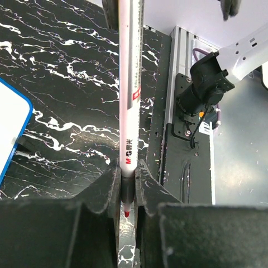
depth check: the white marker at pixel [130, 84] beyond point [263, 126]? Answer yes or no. no
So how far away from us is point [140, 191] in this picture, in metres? 0.093 metres
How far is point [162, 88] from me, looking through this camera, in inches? 22.5 inches
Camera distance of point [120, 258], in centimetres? 35.7 centimetres
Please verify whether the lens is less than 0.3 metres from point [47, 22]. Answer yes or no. no
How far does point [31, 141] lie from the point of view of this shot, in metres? 0.382 metres
